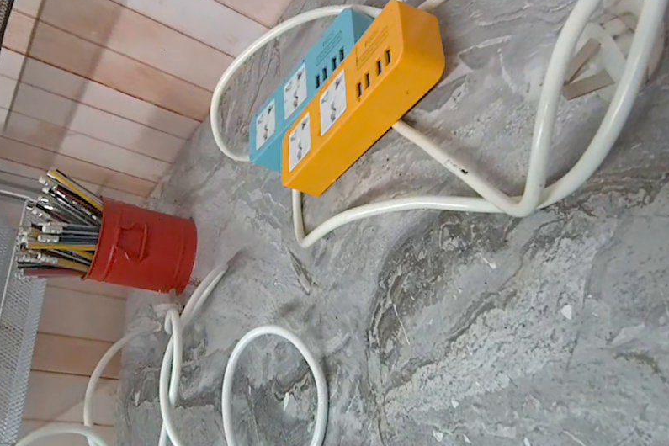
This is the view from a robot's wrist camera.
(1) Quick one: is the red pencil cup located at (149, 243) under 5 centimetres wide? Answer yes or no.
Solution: no
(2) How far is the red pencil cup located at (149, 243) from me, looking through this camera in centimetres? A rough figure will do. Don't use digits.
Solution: sixty-five centimetres
